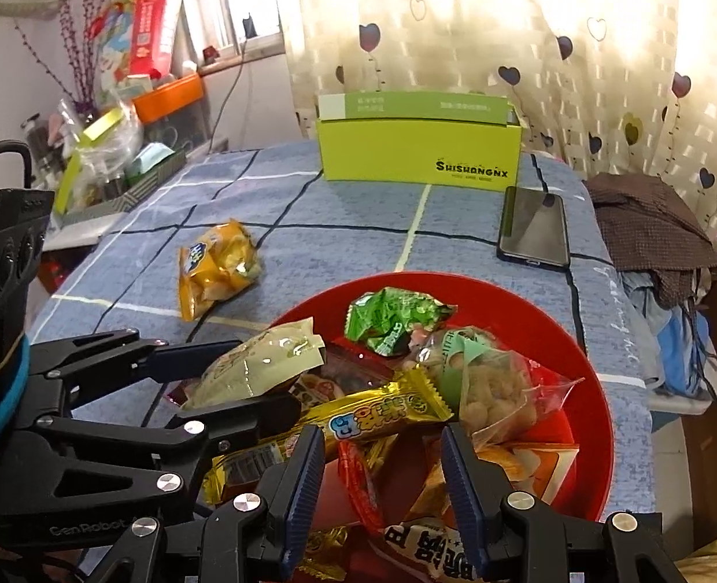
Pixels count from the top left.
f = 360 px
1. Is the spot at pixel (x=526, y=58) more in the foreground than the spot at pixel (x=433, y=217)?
Nope.
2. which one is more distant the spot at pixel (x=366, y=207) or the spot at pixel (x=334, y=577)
The spot at pixel (x=366, y=207).
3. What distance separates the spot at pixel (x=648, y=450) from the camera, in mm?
164mm.
